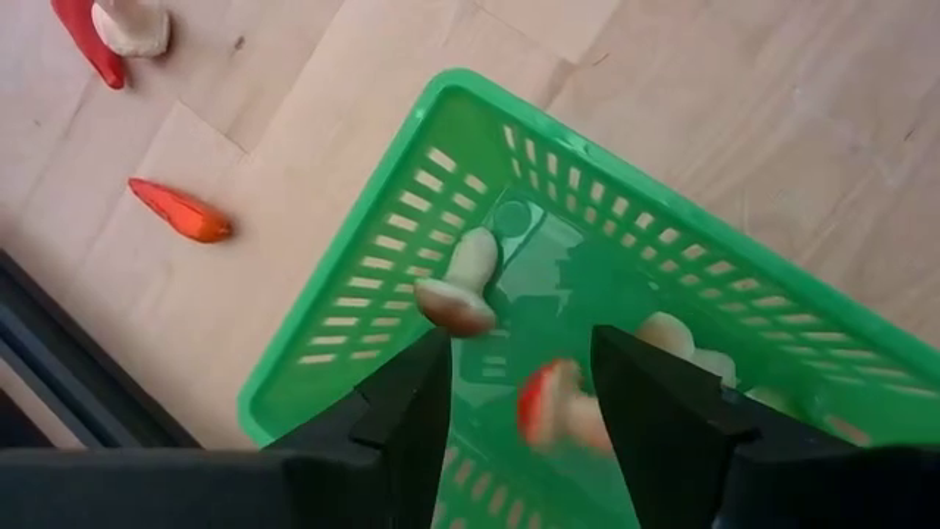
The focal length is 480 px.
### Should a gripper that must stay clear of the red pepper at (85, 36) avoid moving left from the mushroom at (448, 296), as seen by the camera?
Yes

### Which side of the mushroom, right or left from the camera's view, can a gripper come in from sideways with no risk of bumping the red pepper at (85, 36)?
Right

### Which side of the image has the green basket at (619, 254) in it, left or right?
Right

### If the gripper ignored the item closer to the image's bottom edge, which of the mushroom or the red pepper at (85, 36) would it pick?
The red pepper

